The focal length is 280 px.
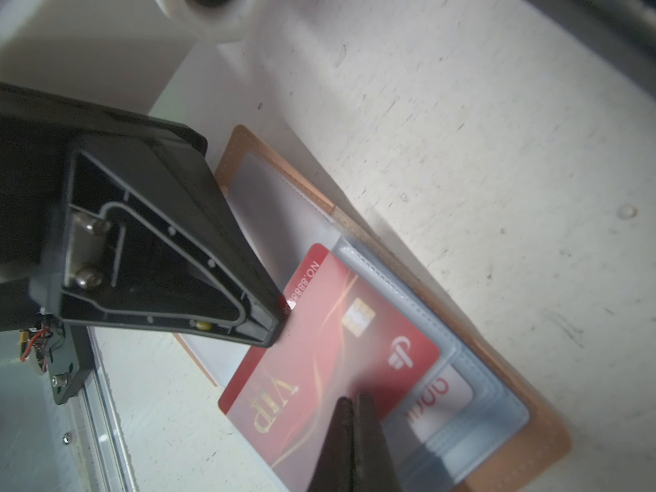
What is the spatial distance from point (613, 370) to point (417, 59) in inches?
4.15

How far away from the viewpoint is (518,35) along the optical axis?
0.08 meters

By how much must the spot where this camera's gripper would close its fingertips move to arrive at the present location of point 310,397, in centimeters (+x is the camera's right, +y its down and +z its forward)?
(-1.3, 0.0, 1.0)

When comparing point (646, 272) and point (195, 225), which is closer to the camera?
point (646, 272)

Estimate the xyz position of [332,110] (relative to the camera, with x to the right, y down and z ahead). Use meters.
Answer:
(0.002, -0.052, 0.115)

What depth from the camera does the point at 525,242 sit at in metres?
0.08

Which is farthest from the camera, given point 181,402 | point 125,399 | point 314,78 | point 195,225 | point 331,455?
point 125,399

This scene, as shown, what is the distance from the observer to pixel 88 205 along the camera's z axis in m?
0.09

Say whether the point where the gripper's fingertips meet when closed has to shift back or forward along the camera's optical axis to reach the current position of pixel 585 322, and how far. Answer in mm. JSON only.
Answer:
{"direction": "back", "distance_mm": 20}

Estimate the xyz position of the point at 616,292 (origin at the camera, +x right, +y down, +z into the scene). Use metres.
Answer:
(0.075, 0.011, 0.070)

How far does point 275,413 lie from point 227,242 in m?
0.07

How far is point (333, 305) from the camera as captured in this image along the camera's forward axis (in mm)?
99

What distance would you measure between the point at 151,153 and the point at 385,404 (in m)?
0.12

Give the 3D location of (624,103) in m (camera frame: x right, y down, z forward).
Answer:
(0.078, -0.035, 0.072)

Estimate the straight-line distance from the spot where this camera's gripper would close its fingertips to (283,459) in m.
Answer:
0.04

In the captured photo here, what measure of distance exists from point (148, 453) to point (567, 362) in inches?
9.08

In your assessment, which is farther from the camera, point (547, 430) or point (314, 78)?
point (314, 78)

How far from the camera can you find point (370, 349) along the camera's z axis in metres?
0.09

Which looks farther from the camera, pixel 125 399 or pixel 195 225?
pixel 125 399

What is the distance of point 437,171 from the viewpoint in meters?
0.09

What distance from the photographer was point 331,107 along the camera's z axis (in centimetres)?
11.5

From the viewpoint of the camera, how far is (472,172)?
0.290 feet

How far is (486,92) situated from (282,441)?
13.8 centimetres

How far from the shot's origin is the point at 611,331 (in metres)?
0.07

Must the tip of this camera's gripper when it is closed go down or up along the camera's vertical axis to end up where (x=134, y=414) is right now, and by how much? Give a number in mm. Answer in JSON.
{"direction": "down", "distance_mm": 54}

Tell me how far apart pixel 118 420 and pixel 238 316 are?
0.591ft

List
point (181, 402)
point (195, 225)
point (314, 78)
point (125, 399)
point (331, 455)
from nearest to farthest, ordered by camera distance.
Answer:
point (331, 455) → point (195, 225) → point (314, 78) → point (181, 402) → point (125, 399)
